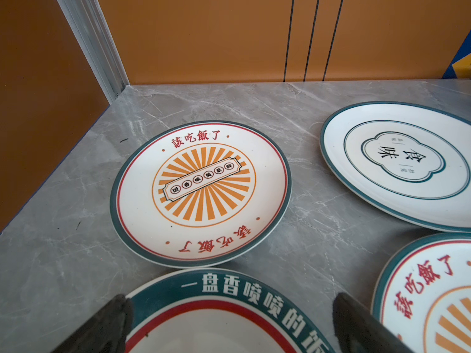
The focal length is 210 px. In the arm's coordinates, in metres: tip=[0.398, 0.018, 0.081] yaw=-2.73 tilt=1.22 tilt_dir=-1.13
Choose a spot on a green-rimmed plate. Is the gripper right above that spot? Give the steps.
Green-rimmed plate: at (231, 343)
Going straight down, the gripper lands at: (235, 339)
Gap right in the image ≈ -0.003 m
Gap up in the image ≈ -0.002 m
Image right, in the arm's axes = (cos(yaw), sin(yaw)) = (cos(-2.73), sin(-2.73)) = (-0.916, -0.400)
Image up, in the arm's axes = (-sin(yaw), cos(yaw)) = (0.400, -0.916)
Move = gap right * image right + gap up * image up = -0.003 * (-0.916, -0.400) + (-0.002) * (0.400, -0.916) = (0.002, 0.003) m
Target = tip + move = (0.398, 0.018) + (0.002, 0.003) = (0.400, 0.021) m
Distance to move = sqrt(0.002^2 + 0.003^2) = 0.004 m
Lined up (within 0.02 m)? 0.004 < 0.02, so yes
